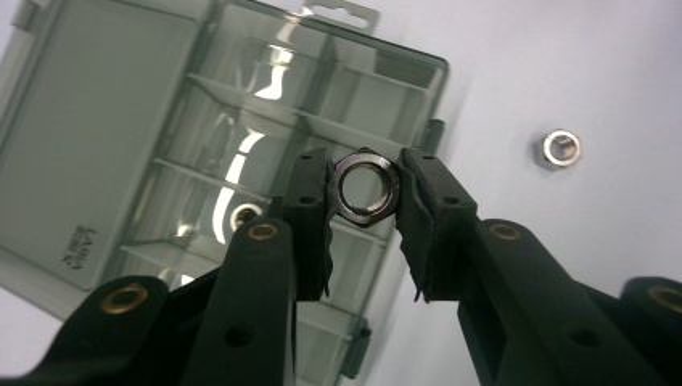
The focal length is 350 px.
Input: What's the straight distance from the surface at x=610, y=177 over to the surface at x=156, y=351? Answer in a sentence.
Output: Measured point to point, the surface at x=610, y=177 and the surface at x=156, y=351 are 9.5in apart.
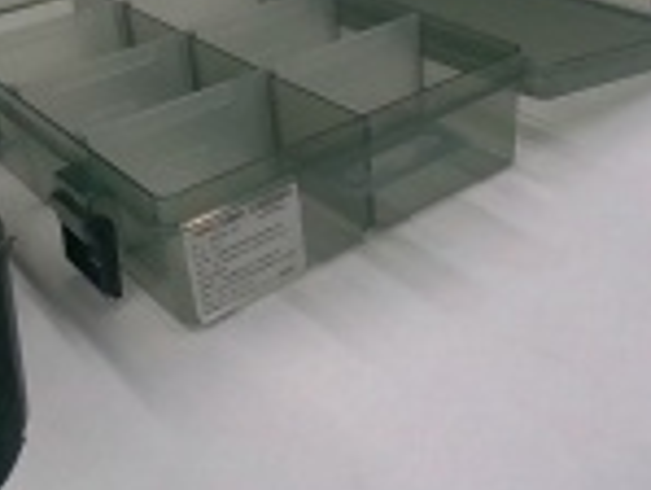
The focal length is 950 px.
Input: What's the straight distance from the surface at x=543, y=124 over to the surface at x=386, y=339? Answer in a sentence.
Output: Measured point to point, the surface at x=543, y=124 and the surface at x=386, y=339 are 4.9in apart.
